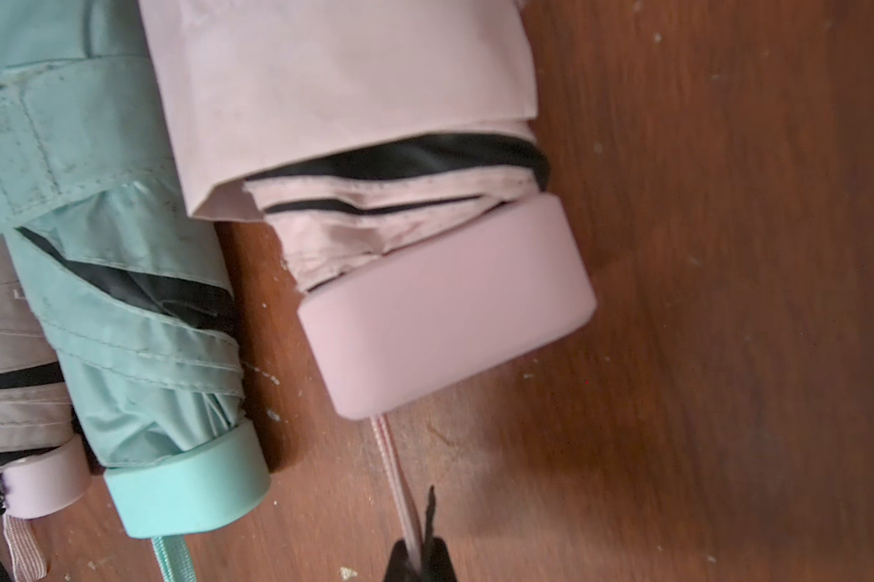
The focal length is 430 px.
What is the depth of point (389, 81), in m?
0.07
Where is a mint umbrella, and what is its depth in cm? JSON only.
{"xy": [54, 138], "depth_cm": 11.0}
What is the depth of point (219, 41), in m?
0.07
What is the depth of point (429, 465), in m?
0.12
